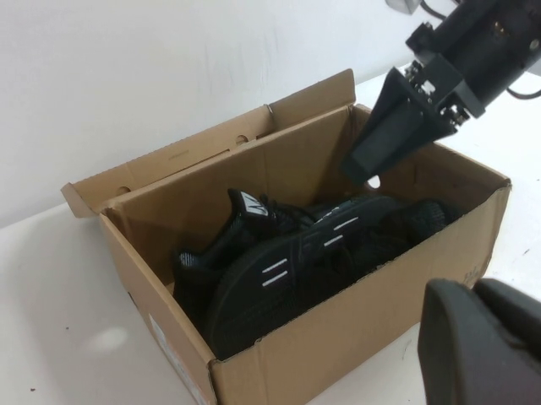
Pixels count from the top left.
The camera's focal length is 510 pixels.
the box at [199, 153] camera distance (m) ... 0.737
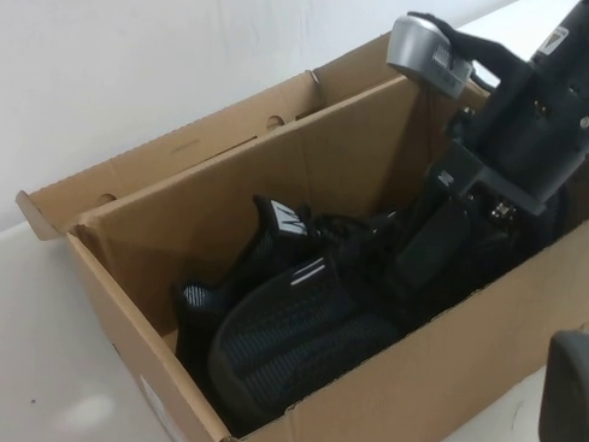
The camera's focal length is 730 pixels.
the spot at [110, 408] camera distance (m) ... 0.530
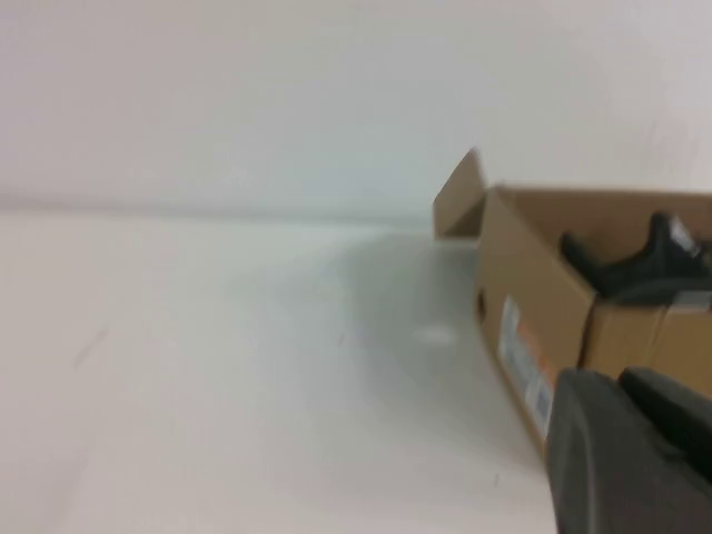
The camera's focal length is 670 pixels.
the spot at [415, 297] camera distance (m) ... 0.627
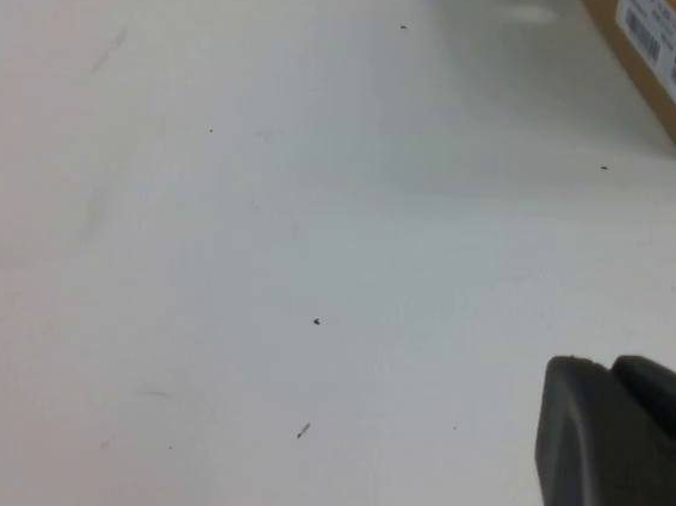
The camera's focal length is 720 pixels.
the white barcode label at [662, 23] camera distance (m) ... 0.374
